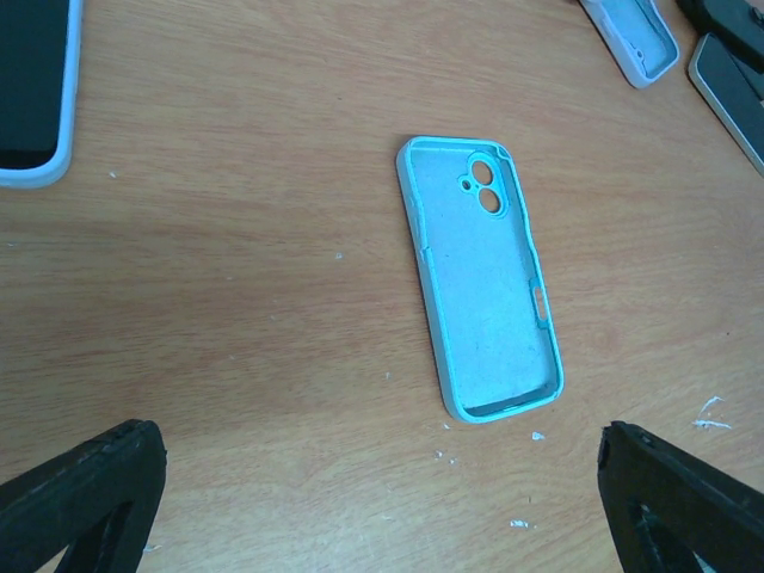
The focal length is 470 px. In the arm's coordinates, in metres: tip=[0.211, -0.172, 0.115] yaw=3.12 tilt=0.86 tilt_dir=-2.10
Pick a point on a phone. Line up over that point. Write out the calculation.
Phone: pixel (41, 30)
Going straight down, the gripper lands at: (248, 429)
Gap right in the image ≈ -0.092 m
Gap up in the image ≈ 0.142 m
Image right, in the arm's axes = (cos(yaw), sin(yaw)) = (cos(3.12), sin(3.12)) = (-1.000, 0.022)
Image up, in the arm's axes = (-sin(yaw), cos(yaw)) = (-0.022, -1.000)
Move = gap right × image right + gap up × image up = -0.092 × (-1.000, 0.022) + 0.142 × (-0.022, -1.000) = (0.089, -0.144) m
New position = tip + move = (0.211, -0.172) + (0.089, -0.144) = (0.300, -0.316) m
Length of the move = √(0.089² + (-0.144)²) = 0.169 m
Lined up before the move (within 0.02 m)? 0.169 ≥ 0.02, so no
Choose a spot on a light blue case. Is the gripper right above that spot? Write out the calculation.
Light blue case: pixel (492, 328)
Going straight down, the gripper lands at: (248, 429)
Gap right in the image ≈ 0.126 m
Gap up in the image ≈ 0.053 m
Image right, in the arm's axes = (cos(yaw), sin(yaw)) = (cos(3.12), sin(3.12)) = (-1.000, 0.022)
Image up, in the arm's axes = (-sin(yaw), cos(yaw)) = (-0.022, -1.000)
Move = gap right × image right + gap up × image up = 0.126 × (-1.000, 0.022) + 0.053 × (-0.022, -1.000) = (-0.127, -0.050) m
New position = tip + move = (0.211, -0.172) + (-0.127, -0.050) = (0.084, -0.222) m
Length of the move = √((-0.127)² + (-0.050)²) = 0.136 m
Lined up (within 0.02 m)? 0.136 ≥ 0.02, so no
